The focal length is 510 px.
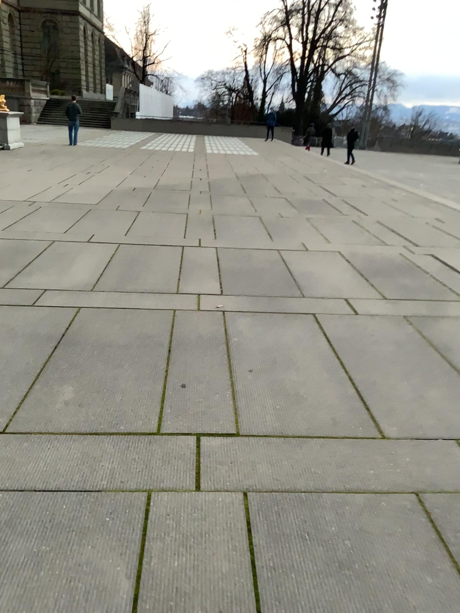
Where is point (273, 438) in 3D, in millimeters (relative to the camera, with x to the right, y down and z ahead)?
(217, 682, 2500)

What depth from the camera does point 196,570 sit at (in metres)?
1.75

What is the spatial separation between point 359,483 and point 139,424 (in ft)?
3.57

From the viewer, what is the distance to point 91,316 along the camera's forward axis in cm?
380

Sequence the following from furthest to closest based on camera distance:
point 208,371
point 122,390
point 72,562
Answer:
point 208,371 → point 122,390 → point 72,562

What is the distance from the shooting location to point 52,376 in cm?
295

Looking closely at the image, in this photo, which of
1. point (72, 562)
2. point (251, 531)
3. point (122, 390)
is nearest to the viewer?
point (72, 562)

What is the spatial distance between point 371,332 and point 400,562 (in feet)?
6.94

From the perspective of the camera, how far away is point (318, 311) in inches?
162

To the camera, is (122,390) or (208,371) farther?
(208,371)

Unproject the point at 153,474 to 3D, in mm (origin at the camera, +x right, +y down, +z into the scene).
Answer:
(-328, 756, 2201)

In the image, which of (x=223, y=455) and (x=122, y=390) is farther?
(x=122, y=390)

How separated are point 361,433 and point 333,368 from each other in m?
0.68

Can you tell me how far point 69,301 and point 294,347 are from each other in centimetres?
184

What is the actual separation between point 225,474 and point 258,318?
1814mm

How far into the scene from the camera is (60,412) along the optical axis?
2609mm

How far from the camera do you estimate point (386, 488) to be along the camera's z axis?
2186 mm

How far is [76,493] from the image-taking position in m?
2.07

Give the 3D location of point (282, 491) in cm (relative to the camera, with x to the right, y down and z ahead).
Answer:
(23, 81, 215)

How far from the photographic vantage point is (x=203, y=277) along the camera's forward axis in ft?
15.5

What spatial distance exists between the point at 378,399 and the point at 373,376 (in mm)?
283

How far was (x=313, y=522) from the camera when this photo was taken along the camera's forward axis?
199 centimetres

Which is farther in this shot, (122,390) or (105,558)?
(122,390)
